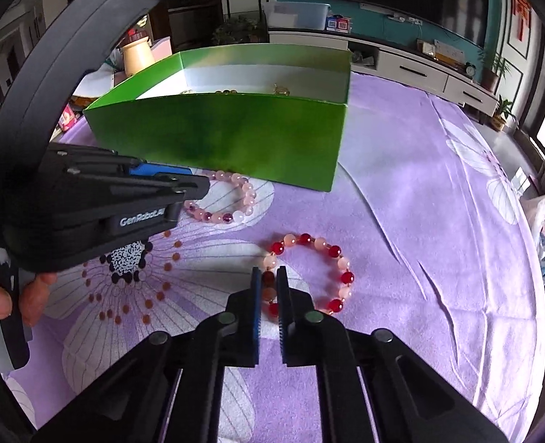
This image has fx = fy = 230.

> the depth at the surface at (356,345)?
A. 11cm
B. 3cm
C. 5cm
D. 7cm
D. 7cm
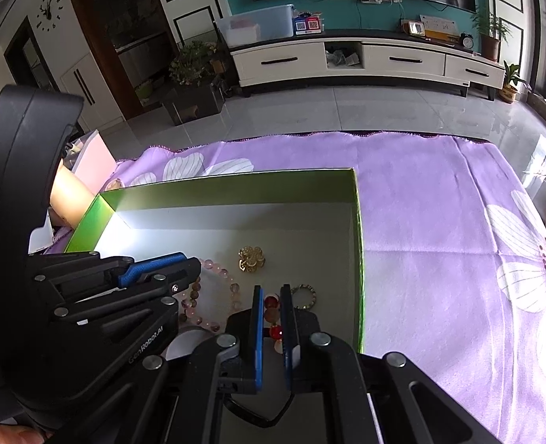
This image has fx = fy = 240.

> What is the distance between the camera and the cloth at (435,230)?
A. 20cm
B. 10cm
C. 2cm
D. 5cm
A. 20cm
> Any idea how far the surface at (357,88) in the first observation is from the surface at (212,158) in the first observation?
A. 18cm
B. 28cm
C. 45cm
B. 28cm
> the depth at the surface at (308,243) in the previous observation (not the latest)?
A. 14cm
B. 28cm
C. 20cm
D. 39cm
A. 14cm
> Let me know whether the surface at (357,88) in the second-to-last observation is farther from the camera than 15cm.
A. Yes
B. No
A. Yes
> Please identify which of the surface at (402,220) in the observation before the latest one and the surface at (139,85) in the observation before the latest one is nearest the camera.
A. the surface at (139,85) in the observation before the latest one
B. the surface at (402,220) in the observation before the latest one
B. the surface at (402,220) in the observation before the latest one
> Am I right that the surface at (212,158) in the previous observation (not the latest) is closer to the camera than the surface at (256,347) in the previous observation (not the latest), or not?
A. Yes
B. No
B. No
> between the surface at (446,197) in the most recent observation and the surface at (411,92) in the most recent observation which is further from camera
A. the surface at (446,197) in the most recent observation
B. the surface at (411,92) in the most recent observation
B. the surface at (411,92) in the most recent observation
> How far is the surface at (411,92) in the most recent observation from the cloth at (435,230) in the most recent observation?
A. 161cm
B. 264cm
A. 161cm
